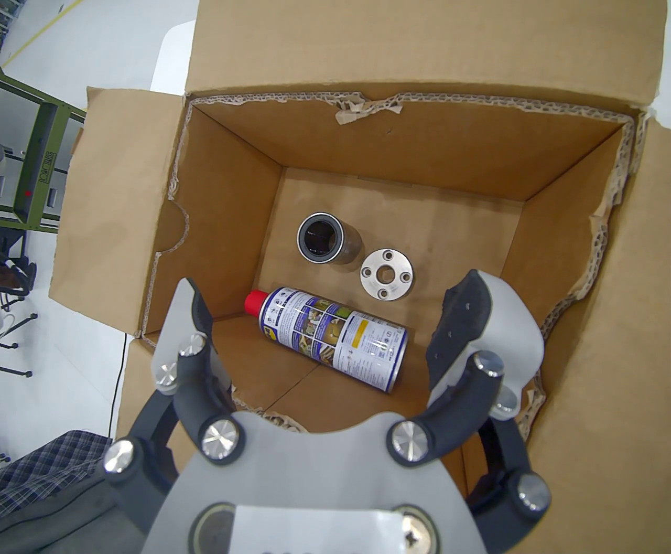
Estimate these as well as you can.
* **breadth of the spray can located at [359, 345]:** 6 cm
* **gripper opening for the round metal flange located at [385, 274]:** 6 cm
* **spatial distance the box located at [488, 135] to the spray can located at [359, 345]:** 19 cm
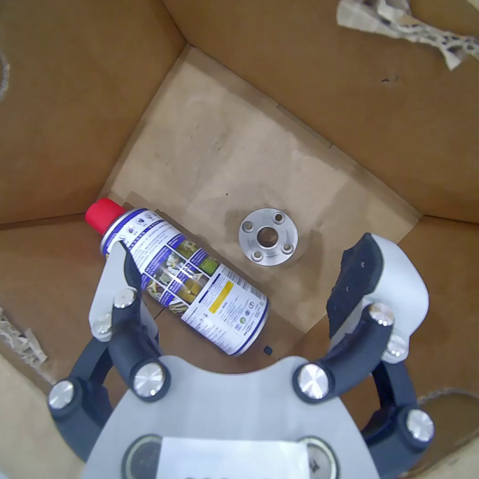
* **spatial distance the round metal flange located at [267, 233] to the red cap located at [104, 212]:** 15 cm
